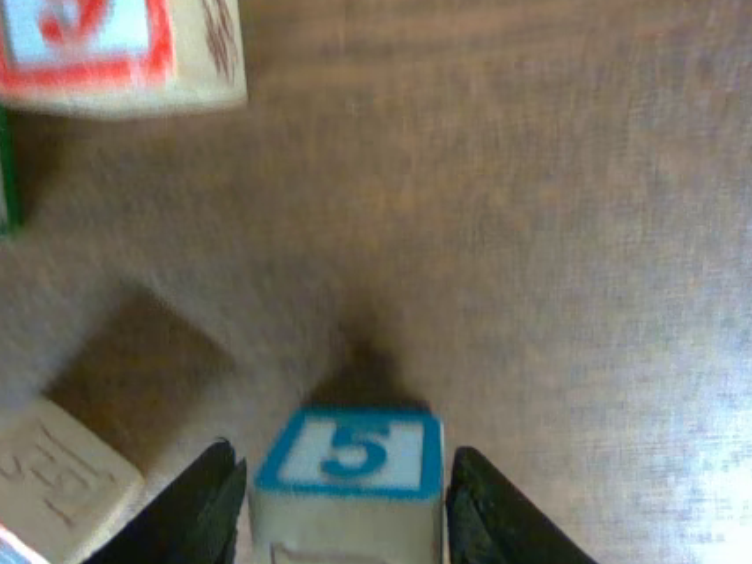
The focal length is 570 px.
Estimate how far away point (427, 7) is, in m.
0.101
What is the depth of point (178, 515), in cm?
6.8
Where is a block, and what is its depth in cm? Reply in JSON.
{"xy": [347, 496], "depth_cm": 8.2}
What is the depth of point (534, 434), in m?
0.110
